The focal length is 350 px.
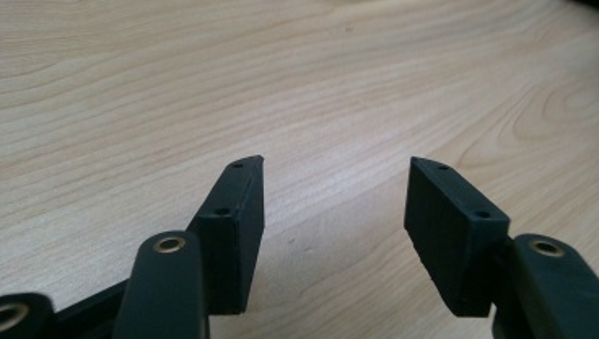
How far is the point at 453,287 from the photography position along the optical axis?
0.077 metres

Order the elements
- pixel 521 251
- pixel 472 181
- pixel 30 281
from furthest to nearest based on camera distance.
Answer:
pixel 472 181
pixel 30 281
pixel 521 251

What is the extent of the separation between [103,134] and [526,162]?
0.193 m

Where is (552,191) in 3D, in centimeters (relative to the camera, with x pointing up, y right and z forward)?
(-1.0, 11.9, 16.4)

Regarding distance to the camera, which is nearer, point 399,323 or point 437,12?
point 399,323

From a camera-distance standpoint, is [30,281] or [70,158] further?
[70,158]

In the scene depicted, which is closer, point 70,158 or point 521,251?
point 521,251

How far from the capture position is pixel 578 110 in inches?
8.13

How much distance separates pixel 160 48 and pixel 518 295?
17.7 cm

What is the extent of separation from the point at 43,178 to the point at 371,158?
0.418 feet

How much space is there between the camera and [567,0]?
0.987 feet

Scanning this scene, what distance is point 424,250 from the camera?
9.2cm

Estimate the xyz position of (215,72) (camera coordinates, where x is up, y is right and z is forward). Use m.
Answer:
(0.047, -0.041, 0.172)

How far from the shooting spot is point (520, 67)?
224 mm

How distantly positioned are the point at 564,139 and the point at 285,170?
156 millimetres

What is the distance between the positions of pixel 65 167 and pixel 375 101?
0.138 metres

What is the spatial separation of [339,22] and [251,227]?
6.89 inches

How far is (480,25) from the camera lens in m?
0.248

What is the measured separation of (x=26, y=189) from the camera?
0.397ft

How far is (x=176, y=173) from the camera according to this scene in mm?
135

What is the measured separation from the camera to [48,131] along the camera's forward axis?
13.6cm

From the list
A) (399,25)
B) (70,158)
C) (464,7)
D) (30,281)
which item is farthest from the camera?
(464,7)

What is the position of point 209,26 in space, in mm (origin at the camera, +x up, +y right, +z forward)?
(78, -50, 192)
